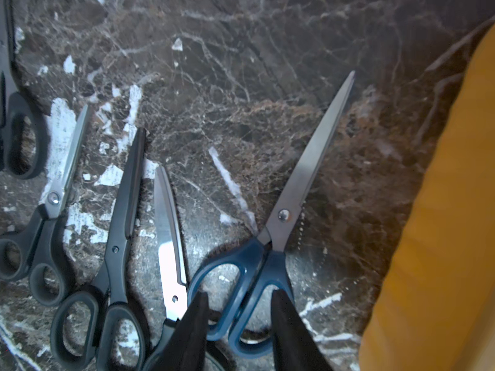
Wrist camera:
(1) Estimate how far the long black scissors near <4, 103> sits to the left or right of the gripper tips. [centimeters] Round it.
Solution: Left 15 cm
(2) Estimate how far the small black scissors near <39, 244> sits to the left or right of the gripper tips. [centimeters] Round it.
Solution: Left 14 cm
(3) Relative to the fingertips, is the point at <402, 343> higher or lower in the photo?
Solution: Lower
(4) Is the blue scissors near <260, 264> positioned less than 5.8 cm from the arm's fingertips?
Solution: Yep
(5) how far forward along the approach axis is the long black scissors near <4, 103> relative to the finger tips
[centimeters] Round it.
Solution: 8 cm
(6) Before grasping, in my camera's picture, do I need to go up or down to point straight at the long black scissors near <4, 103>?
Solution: Up
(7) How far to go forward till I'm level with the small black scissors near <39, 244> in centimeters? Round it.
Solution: 5 cm
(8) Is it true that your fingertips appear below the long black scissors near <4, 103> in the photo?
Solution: Yep
